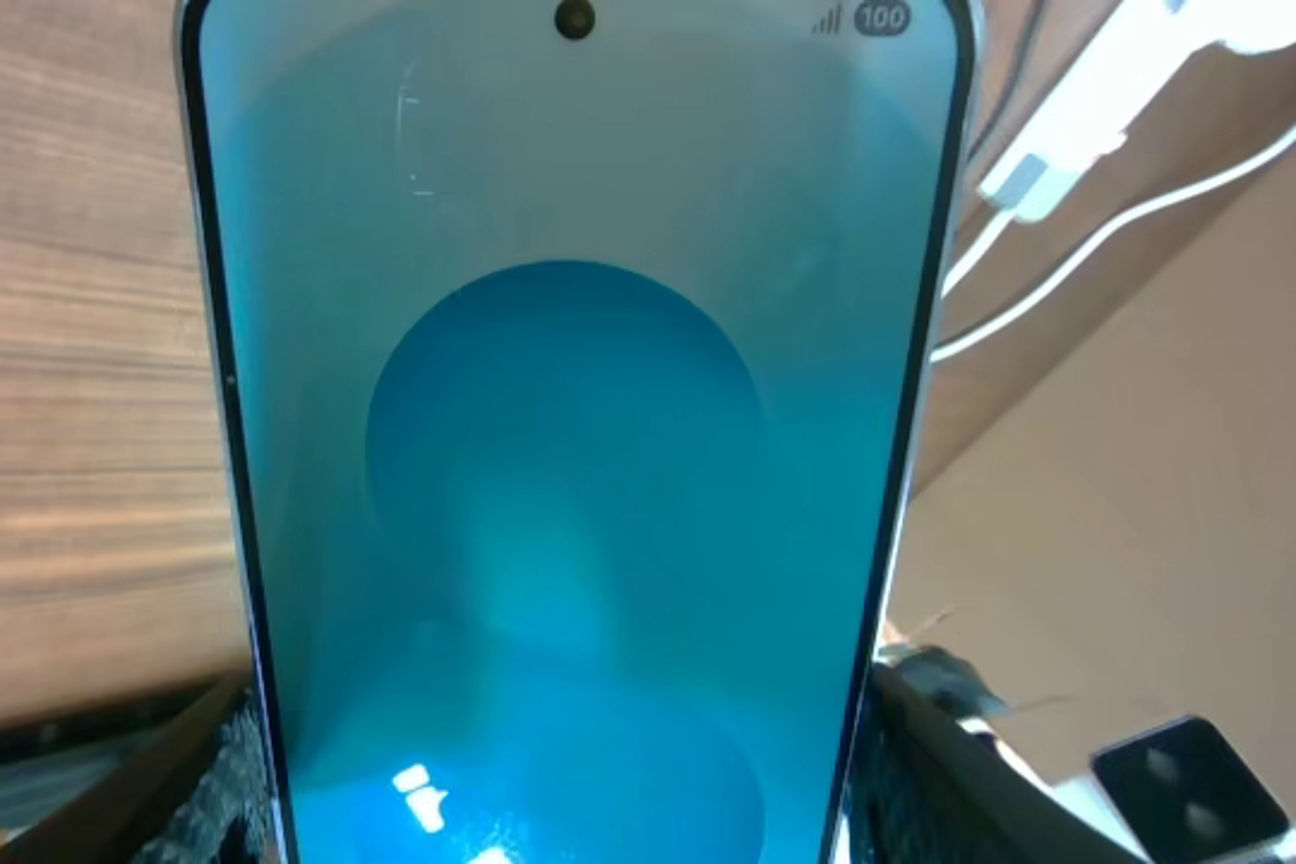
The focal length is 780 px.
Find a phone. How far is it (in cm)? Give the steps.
Position in the image: (574, 212)
Edges: (226, 432), (910, 432)
Apparent size = 910 − 226 = 684 px
Physical size ≈ 6.8 cm
Depth = focal length × physical size ÷ apparent size = 780 × 6.8 ÷ 684 = 7.8 cm
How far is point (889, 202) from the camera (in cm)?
7.1
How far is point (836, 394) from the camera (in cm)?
7.6
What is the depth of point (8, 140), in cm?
16.6
